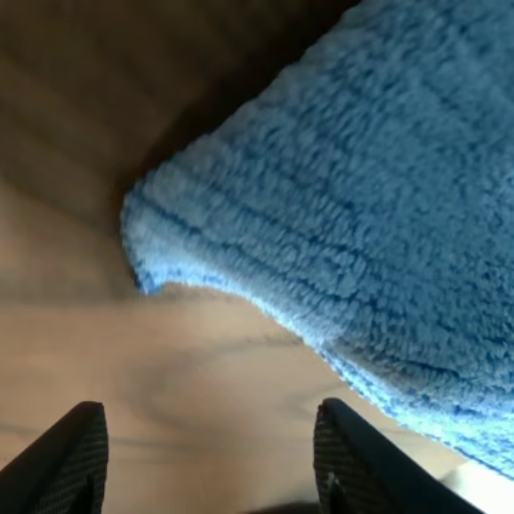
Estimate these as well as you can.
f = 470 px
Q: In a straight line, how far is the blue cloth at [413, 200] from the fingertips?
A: 6.0 cm.
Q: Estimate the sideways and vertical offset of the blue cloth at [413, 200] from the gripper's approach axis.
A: 3.9 cm right; 4.5 cm up.
